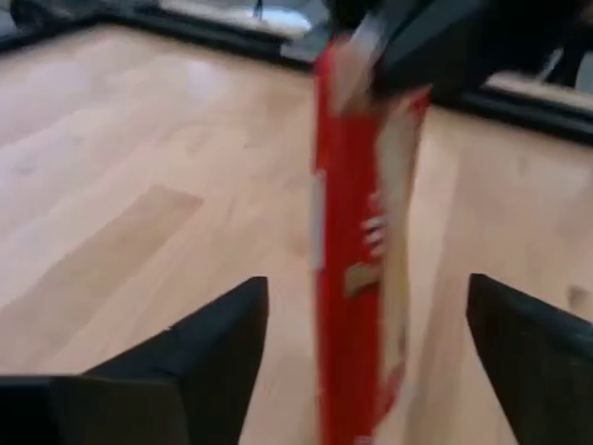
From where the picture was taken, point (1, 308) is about 25.0 centimetres away.
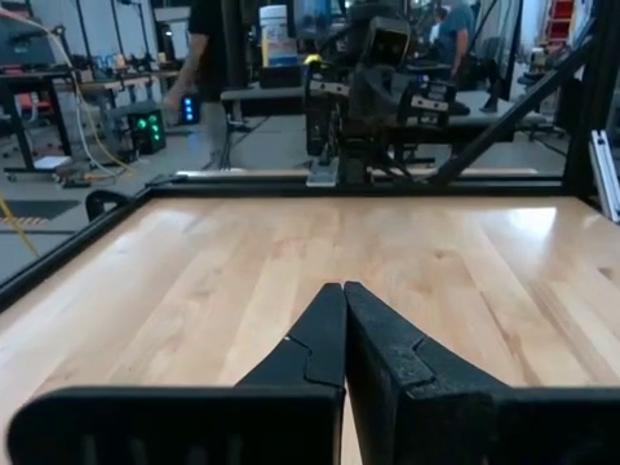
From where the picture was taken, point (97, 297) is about 45.7 centimetres away.
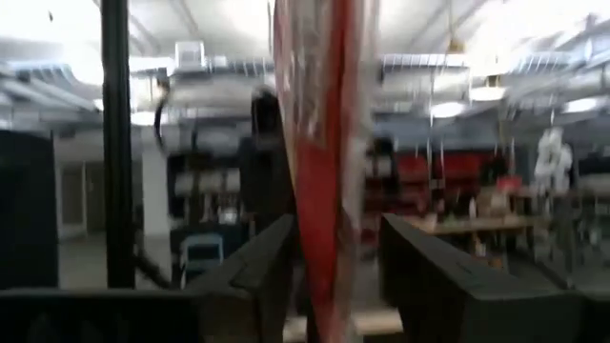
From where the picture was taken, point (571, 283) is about 270.7 centimetres away.
